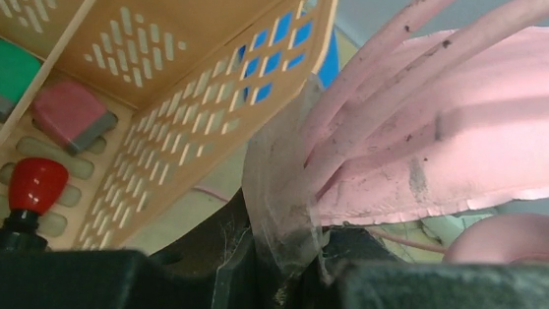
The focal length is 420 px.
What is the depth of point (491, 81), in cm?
9.2
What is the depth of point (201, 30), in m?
0.28
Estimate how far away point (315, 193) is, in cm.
8.6
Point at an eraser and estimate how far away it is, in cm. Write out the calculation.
Location: (73, 117)
Edges: (50, 137), (91, 93)
Apparent size = √((91 - 50)² + (137 - 93)²) = 60 px
True size ≈ 4.5 cm
Depth = focal length × true size / apparent size = 420 × 4.5 / 60 = 31.5 cm
